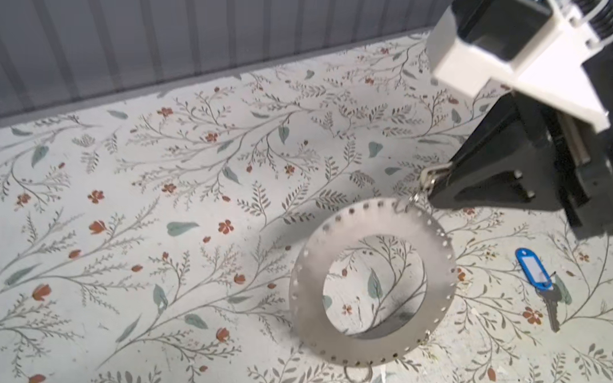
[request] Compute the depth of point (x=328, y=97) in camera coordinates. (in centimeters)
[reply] Approx. 56.0cm
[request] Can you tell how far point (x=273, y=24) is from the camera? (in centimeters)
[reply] Approx. 60.6cm
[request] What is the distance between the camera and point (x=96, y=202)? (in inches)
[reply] Approx. 15.7in
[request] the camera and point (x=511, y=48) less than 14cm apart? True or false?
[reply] False
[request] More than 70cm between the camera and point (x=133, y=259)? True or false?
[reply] False
